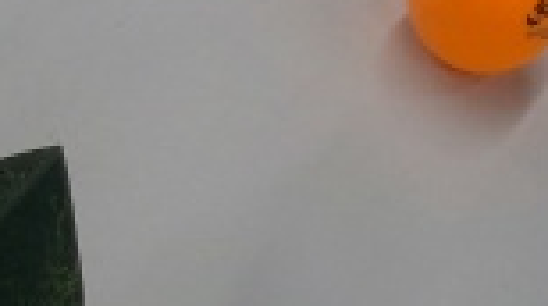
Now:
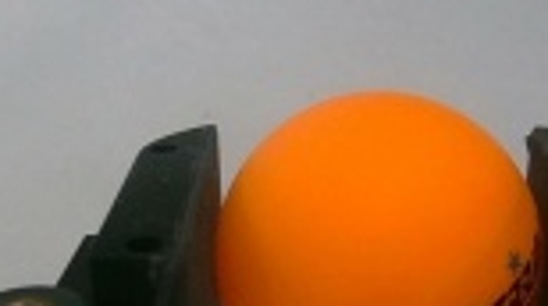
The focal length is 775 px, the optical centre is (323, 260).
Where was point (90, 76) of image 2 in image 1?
out of view
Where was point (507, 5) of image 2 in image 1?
out of view
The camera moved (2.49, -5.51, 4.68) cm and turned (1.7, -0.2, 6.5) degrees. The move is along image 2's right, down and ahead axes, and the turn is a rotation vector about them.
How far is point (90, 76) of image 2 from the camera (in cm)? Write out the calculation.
Match in image 1: out of view, so can't triangulate
Estimated depth ~ 17.1 cm
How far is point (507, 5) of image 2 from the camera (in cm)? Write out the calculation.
Match in image 1: out of view, so can't triangulate
Estimated depth ~ 20.5 cm
